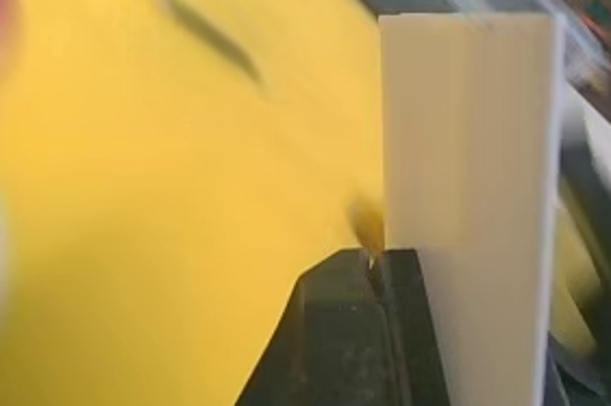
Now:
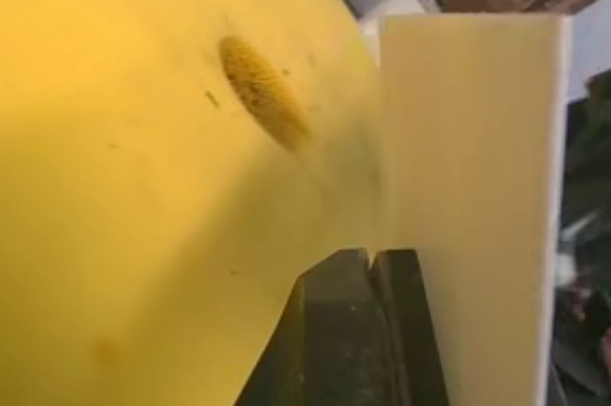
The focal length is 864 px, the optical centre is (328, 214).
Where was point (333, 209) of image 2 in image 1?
hidden
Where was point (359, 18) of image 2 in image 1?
hidden
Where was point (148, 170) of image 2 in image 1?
hidden
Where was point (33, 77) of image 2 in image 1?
[184, 291]
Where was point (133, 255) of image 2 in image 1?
out of view
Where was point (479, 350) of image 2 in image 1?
on the gripper
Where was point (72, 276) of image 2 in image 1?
out of view
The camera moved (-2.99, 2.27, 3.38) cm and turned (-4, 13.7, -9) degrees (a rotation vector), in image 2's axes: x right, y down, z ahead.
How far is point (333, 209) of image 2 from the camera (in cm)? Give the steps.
Match in image 1: hidden, so can't triangulate
Estimated depth ~ 26.5 cm
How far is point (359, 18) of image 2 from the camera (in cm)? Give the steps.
Match in image 1: hidden, so can't triangulate
Estimated depth ~ 41.1 cm
